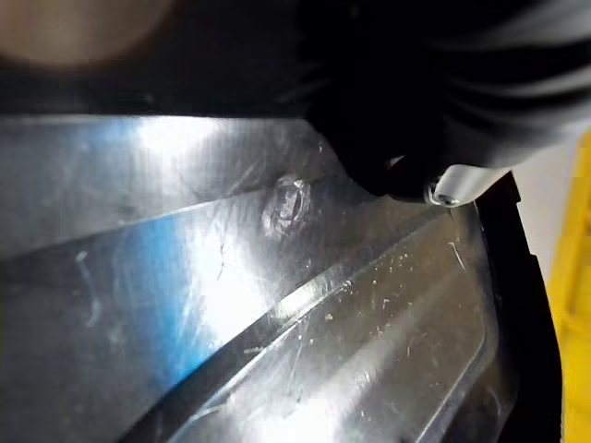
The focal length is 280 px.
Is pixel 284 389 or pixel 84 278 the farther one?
pixel 284 389

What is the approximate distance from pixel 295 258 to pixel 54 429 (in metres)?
0.054

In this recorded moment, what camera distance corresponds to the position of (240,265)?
63 millimetres

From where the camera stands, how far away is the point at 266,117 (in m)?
0.068

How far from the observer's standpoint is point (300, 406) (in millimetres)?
69

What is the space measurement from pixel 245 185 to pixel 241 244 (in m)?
0.013

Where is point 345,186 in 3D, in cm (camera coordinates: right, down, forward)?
(1.3, -1.3, 8.3)

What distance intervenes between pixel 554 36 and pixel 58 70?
75mm

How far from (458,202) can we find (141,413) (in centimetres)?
8.3

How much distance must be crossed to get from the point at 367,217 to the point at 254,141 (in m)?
0.044

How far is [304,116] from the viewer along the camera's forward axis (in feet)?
0.243

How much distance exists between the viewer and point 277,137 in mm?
69

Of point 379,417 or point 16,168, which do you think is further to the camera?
point 379,417

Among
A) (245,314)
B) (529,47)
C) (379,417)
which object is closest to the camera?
(529,47)

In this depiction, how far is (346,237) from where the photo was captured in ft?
0.275

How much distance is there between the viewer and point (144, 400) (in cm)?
5.1

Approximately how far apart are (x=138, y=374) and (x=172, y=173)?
0.124 feet

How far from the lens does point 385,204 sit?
0.095 meters

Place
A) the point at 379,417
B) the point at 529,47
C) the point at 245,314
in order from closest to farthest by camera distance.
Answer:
the point at 529,47, the point at 245,314, the point at 379,417

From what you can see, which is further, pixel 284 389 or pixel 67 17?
pixel 284 389

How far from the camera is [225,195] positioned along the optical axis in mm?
61

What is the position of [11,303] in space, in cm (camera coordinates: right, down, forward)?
(-4.3, 1.1, 4.1)

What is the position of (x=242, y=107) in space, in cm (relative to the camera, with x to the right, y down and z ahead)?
(-1.4, -2.8, 6.4)
